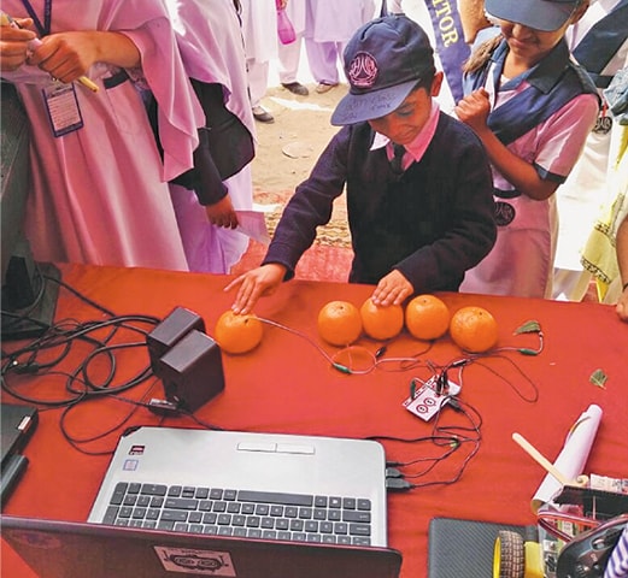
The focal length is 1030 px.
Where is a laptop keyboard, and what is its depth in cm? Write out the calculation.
Pixel: (242, 513)
Endpoints: (110, 503), (370, 523)
Size in the image = sqrt((370 - 110)^2 + (523 - 503)^2) = 261 px
Physical size: about 35.9 cm
Distance = focal length * physical size / size in the image = 1030 * 35.9 / 261 = 141.7 cm
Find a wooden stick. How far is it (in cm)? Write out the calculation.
Pixel: (540, 459)
Endpoints: (512, 434), (571, 484)
Size in the image = sqrt((571 - 512)^2 + (484 - 434)^2) = 77 px
Physical size: about 10.4 cm
Distance = focal length * physical size / size in the image = 1030 * 10.4 / 77 = 139.1 cm
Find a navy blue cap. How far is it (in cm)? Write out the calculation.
Pixel: (382, 68)
Endpoints: (339, 125), (414, 21)
Size in the image = sqrt((414 - 339)^2 + (125 - 21)^2) = 128 px
Physical size: about 20.7 cm
Distance = focal length * physical size / size in the image = 1030 * 20.7 / 128 = 166.6 cm
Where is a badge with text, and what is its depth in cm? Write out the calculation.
Pixel: (63, 108)
Endpoints: (56, 82), (68, 133)
Size in the image = sqrt((68 - 56)^2 + (133 - 82)^2) = 52 px
Physical size: about 9.1 cm
Distance = focal length * physical size / size in the image = 1030 * 9.1 / 52 = 180.2 cm
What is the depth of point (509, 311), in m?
1.731
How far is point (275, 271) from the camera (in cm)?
174.9
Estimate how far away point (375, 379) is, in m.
1.615
